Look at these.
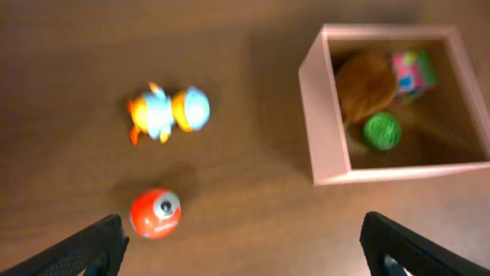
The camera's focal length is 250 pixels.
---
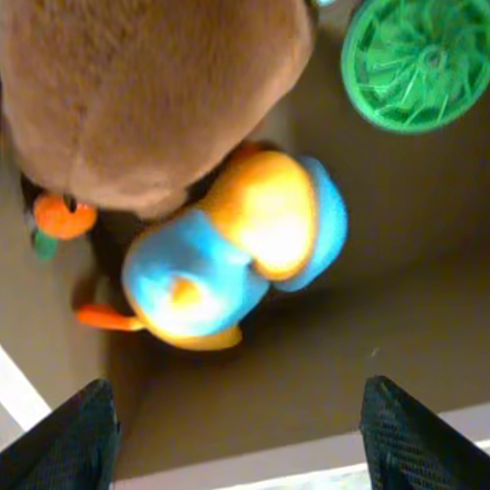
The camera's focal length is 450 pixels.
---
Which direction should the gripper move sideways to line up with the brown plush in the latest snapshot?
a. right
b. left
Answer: b. left
